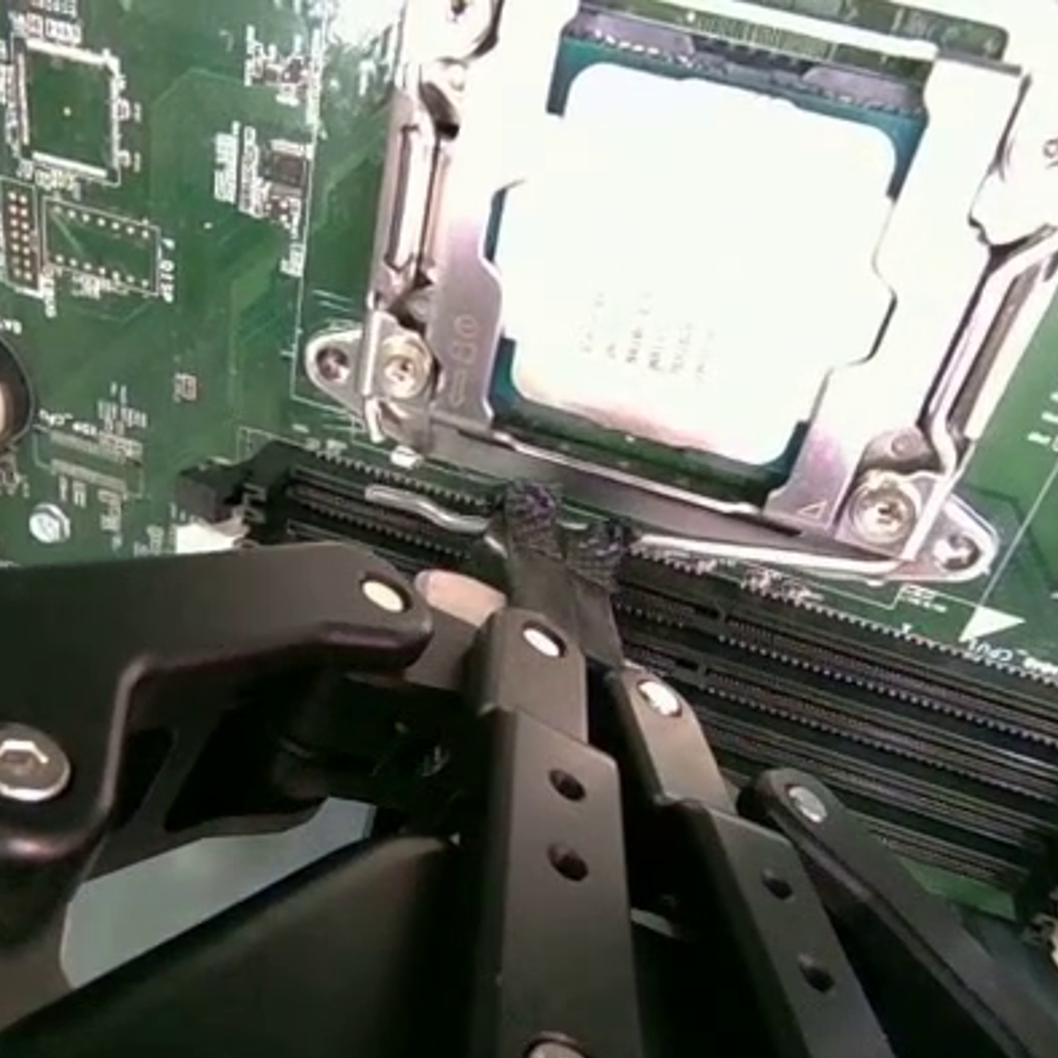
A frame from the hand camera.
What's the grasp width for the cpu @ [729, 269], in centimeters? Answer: 4.8 cm
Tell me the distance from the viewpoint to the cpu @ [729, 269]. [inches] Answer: 5.1 in
